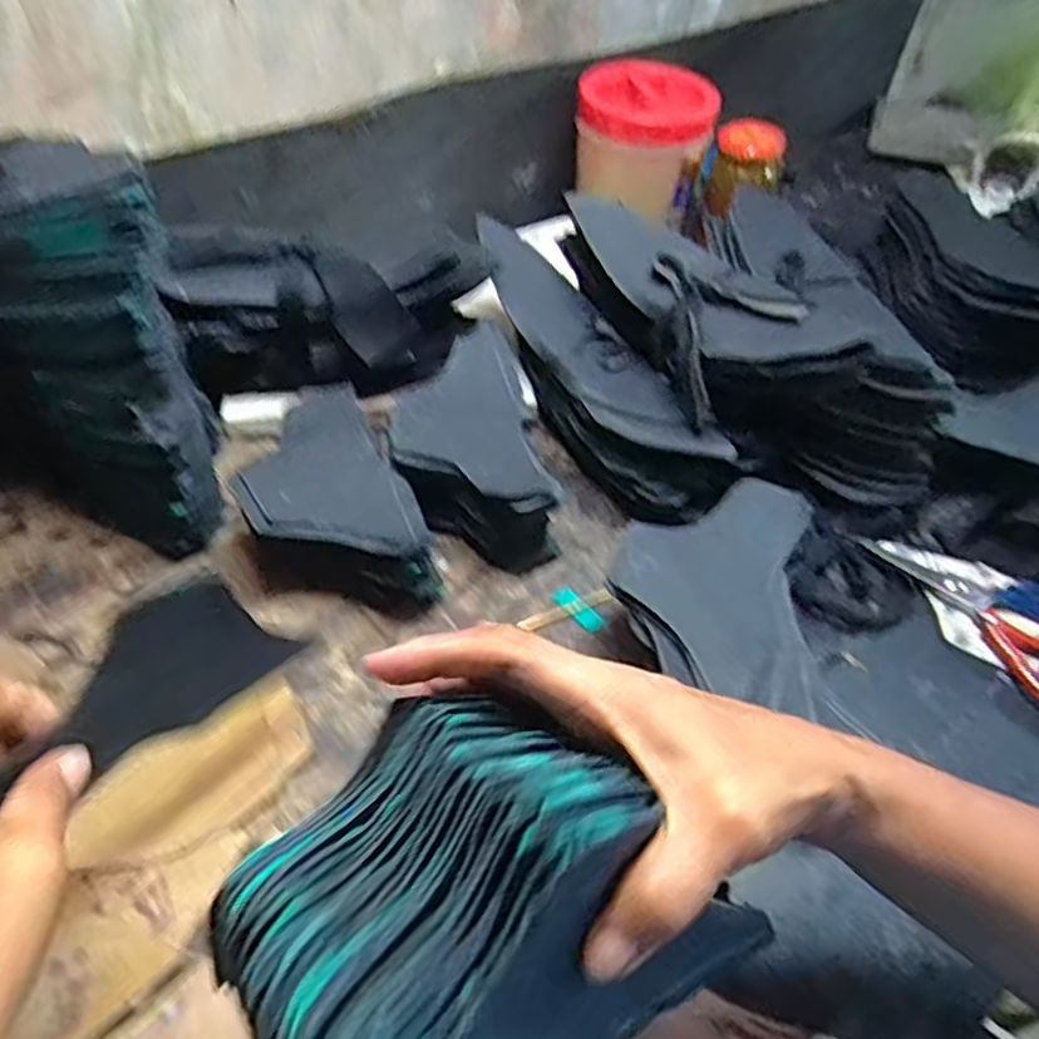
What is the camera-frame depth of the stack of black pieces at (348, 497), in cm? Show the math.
Opposite edges: (302, 395), (428, 607)
True size across the line of sight ≈ 15.0 cm
Apparent size = √((428 - 302)² + (607 - 395)²) = 247 px
Focal length ≈ 790 px
Depth = focal length × true size / apparent size = 790 × 15.0 / 247 = 48.0 cm
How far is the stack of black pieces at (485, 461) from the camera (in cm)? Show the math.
Opposite edges: (465, 332), (546, 563)
True size across the line of sight ≈ 15.9 cm
Apparent size = √((546 - 465)² + (563 - 332)²) = 245 px
Depth = focal length × true size / apparent size = 790 × 15.9 / 245 = 51.3 cm
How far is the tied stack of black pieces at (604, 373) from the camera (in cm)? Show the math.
Opposite edges: (475, 222), (736, 480)
True size across the line of sight ≈ 26.1 cm
Apparent size = √((736 - 475)² + (480 - 222)²) = 367 px
Depth = focal length × true size / apparent size = 790 × 26.1 / 367 = 56.2 cm
